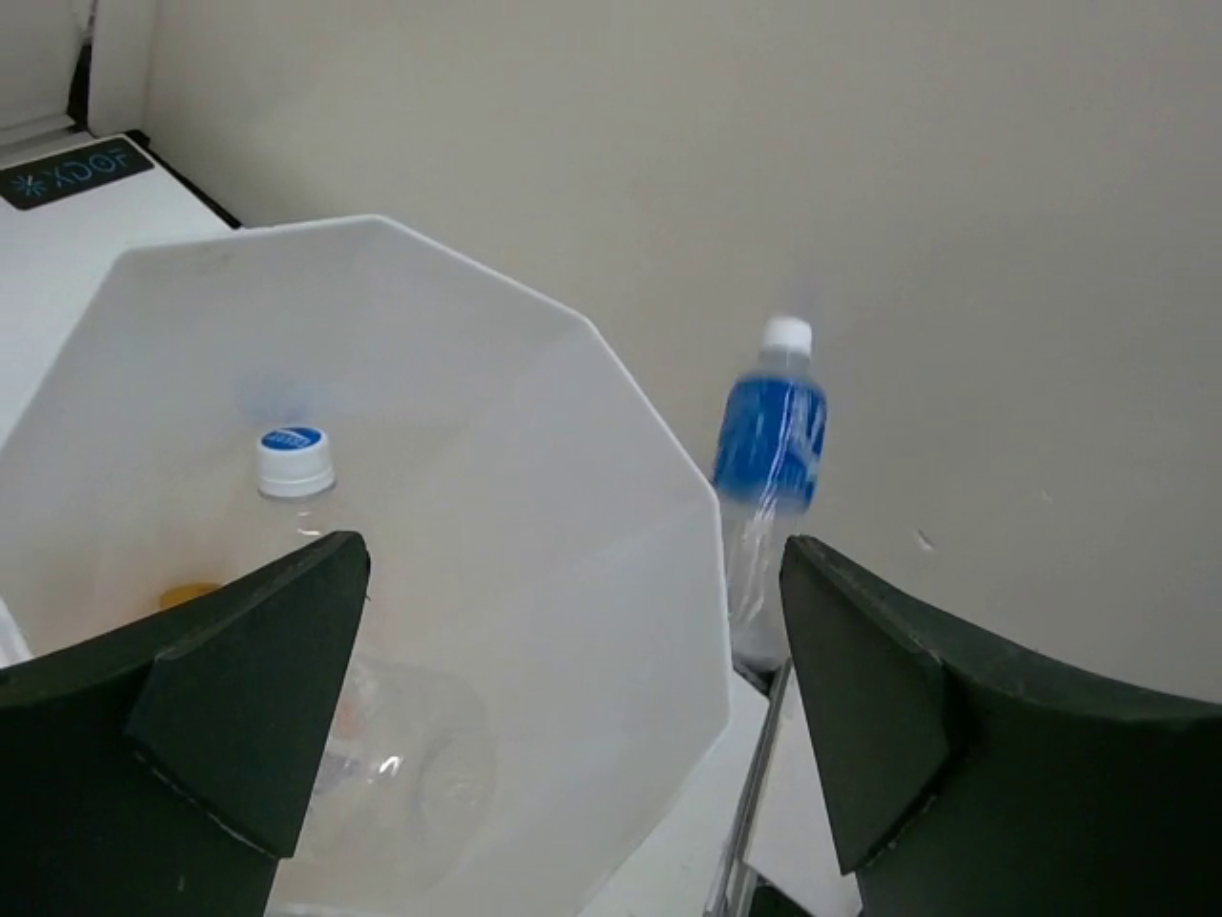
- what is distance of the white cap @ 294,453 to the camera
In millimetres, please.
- ~314 millimetres
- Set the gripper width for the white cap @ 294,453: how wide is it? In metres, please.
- ~0.029 metres
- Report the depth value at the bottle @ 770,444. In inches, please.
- ~18.0 inches
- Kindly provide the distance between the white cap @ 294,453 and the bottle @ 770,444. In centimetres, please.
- ~27.4 centimetres
